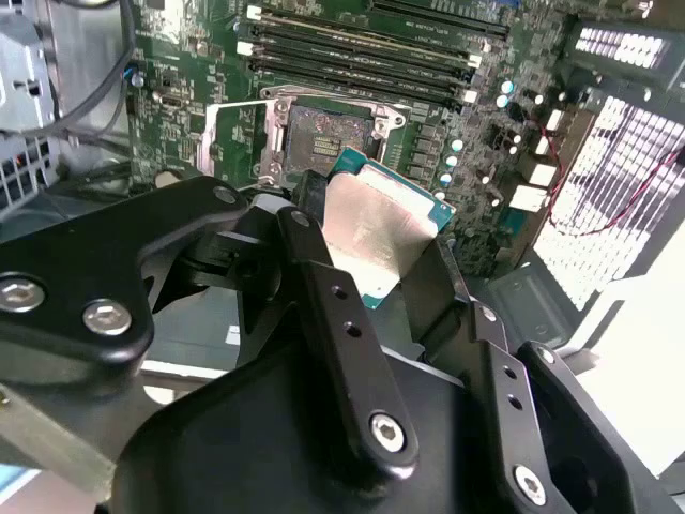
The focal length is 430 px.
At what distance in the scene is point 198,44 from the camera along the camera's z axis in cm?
27.6

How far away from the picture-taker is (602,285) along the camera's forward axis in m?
0.23

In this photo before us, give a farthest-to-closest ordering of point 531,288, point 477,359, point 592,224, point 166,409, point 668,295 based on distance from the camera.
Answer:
1. point 531,288
2. point 592,224
3. point 668,295
4. point 477,359
5. point 166,409

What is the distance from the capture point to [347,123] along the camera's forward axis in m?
0.30

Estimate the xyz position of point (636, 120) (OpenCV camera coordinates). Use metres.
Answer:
(0.162, -0.074, 0.231)

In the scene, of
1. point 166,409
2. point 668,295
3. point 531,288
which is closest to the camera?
point 166,409

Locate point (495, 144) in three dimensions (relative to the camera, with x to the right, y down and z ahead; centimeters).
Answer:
(11.2, -8.0, 30.7)

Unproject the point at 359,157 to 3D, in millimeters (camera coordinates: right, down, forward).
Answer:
(6, -31, 136)

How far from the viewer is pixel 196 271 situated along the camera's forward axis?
101mm

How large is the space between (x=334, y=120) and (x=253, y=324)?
226 millimetres

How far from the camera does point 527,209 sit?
307 mm

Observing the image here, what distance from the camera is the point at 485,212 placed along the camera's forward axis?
0.34 metres

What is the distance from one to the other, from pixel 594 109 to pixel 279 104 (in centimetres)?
20.4

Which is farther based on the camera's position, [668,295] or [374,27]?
[374,27]

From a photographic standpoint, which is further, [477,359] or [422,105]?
[422,105]

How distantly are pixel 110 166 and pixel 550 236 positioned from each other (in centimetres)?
33.4

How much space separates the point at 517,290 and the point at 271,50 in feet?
0.76

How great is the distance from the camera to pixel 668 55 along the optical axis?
0.627 feet

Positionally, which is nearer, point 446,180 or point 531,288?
point 531,288

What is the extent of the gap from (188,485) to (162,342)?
0.20 meters

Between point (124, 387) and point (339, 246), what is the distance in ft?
0.31

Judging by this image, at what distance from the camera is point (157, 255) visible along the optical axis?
0.08m

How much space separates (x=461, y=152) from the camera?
31.5 centimetres
